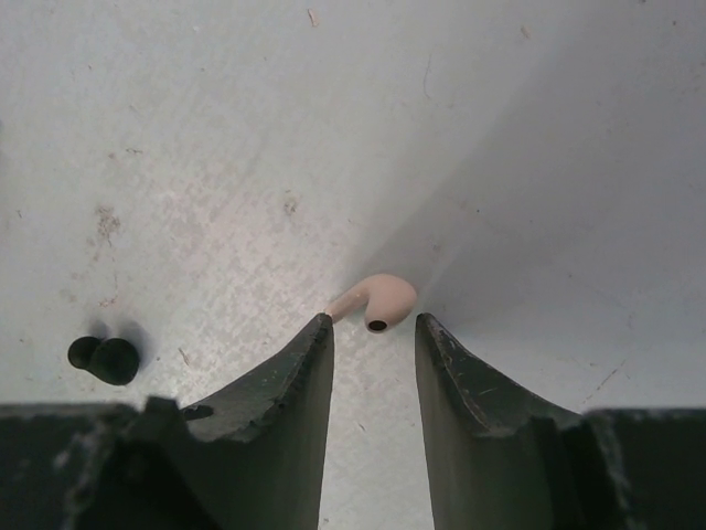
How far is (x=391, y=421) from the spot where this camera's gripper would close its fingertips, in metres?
0.043

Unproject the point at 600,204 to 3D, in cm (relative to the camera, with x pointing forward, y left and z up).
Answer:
(12.3, -6.6, 1.6)

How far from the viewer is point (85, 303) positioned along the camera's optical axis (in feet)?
0.619

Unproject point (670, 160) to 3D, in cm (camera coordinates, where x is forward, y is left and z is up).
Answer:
(11.5, -8.0, 2.6)

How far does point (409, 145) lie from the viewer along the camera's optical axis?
13.2 cm

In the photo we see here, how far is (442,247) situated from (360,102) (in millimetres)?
48

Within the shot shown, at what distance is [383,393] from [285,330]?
41mm

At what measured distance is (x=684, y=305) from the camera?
0.126m

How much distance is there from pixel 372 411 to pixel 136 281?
9.8 centimetres

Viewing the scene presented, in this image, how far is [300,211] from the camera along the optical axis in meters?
0.149

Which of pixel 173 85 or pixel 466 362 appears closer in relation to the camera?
pixel 466 362

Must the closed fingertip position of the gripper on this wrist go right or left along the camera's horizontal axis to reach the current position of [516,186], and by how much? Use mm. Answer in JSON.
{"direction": "right", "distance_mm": 39}

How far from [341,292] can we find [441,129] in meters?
0.060

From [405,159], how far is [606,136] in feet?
0.171

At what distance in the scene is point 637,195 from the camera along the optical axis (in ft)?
0.393

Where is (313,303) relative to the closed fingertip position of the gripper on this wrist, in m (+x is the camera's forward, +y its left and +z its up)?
(0.010, 0.019, 0.005)

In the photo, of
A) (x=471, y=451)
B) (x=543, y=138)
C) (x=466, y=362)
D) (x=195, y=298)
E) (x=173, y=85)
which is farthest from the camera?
(x=195, y=298)

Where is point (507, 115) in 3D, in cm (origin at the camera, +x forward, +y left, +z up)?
(12.2, -4.1, 3.9)

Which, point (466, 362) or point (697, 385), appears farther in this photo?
point (697, 385)

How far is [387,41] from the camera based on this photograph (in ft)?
0.406

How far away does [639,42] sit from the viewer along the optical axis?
0.108 m

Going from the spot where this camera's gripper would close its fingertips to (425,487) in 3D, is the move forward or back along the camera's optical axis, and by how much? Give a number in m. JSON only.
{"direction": "forward", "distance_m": 0.026}

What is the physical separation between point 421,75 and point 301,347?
0.077m

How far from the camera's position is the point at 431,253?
14.1 centimetres

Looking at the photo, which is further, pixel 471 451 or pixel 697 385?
pixel 697 385

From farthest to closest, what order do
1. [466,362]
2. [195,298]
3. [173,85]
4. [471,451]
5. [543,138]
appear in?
[195,298], [173,85], [543,138], [466,362], [471,451]

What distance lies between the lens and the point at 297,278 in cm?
15.8
